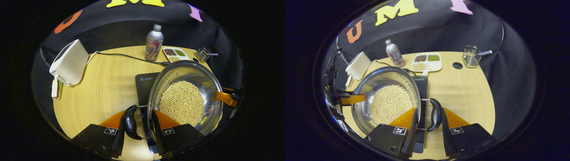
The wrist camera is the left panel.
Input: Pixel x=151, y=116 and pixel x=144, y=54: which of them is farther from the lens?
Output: pixel x=144, y=54
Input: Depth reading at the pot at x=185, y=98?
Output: 17.1 centimetres
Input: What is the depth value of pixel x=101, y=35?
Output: 29.1 centimetres
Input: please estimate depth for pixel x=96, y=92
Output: 23.3 centimetres
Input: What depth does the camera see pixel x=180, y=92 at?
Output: 18.0 centimetres
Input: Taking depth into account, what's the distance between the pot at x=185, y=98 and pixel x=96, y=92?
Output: 31.0 centimetres
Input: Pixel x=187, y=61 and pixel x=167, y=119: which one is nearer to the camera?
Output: pixel x=167, y=119
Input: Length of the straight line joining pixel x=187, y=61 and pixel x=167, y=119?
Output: 15.0 centimetres
